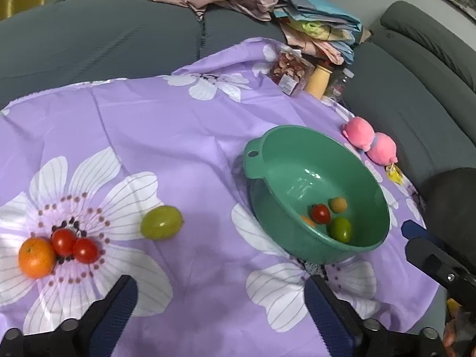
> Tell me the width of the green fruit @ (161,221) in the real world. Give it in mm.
about 45 mm
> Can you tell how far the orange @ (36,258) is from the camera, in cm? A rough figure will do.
about 16 cm
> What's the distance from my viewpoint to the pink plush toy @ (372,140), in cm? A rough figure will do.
about 51 cm
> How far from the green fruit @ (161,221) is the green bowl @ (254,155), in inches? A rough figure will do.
about 5 in
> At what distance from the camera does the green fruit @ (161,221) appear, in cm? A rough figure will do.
about 23 cm
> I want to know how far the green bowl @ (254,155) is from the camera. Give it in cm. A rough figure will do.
about 26 cm
